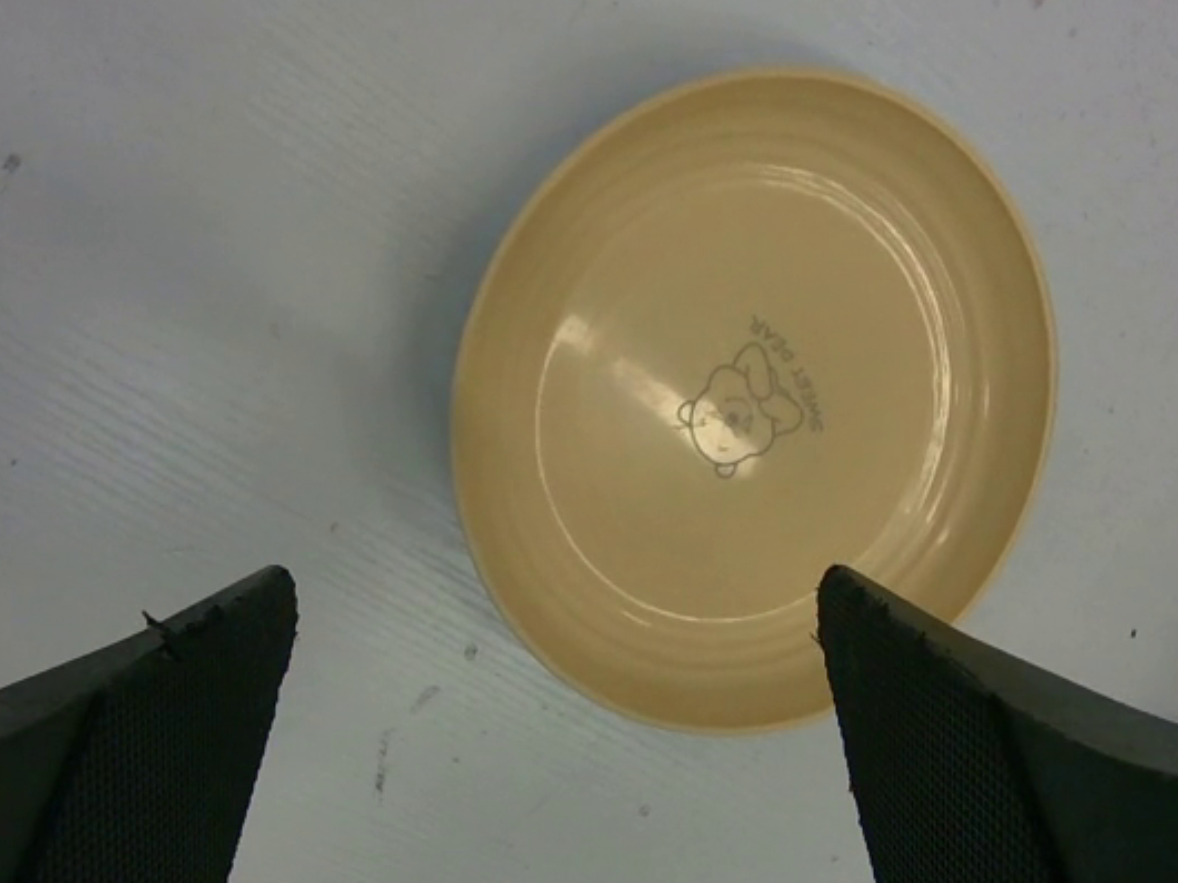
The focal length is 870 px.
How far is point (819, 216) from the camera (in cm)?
26.7
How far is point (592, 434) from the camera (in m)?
0.263
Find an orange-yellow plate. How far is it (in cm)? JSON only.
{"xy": [754, 363], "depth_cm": 27.4}
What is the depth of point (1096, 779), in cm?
7.0
